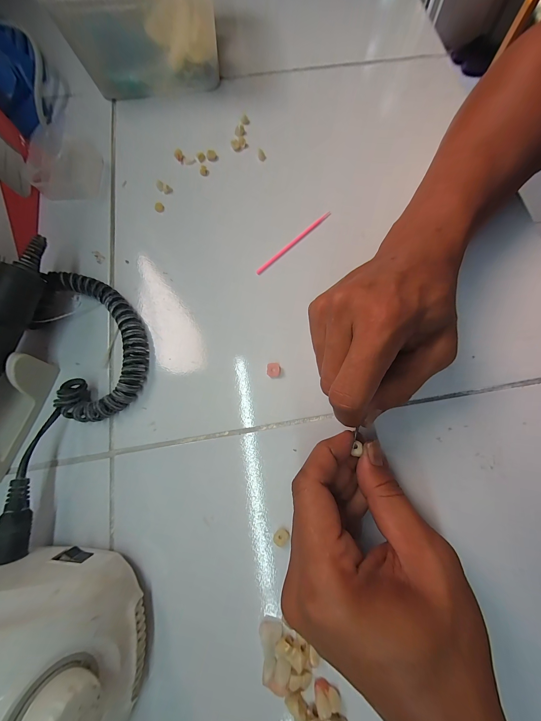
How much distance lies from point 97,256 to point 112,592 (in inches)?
10.38

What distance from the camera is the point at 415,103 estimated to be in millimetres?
379

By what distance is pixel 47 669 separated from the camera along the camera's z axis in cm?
12.0

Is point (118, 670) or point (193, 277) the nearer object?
point (118, 670)

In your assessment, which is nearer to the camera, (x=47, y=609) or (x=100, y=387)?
(x=47, y=609)

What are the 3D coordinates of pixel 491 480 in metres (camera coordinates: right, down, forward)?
(0.165, 0.090, 0.176)

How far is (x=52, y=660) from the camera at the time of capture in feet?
0.399

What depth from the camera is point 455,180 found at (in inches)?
7.30

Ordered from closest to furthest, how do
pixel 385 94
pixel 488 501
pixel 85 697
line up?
pixel 85 697, pixel 488 501, pixel 385 94

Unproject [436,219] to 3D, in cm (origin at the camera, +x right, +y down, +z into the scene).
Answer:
(11.8, -9.6, 17.9)

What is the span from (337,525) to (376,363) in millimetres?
84

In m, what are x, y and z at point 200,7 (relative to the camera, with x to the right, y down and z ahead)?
(-0.060, -0.322, 0.264)

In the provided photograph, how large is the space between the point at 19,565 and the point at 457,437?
29.9cm

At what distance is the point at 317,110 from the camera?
370 mm

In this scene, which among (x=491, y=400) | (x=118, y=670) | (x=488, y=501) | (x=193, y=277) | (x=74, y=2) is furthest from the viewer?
(x=193, y=277)

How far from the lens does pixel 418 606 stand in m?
0.103

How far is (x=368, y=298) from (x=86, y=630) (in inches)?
9.01

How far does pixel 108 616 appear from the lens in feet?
0.468

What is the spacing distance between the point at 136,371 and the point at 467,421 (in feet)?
0.856

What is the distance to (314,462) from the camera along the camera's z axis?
0.145 metres

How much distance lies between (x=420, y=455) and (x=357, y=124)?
18.55 inches

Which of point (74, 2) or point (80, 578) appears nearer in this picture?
point (80, 578)

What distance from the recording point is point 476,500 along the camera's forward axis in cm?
17.3
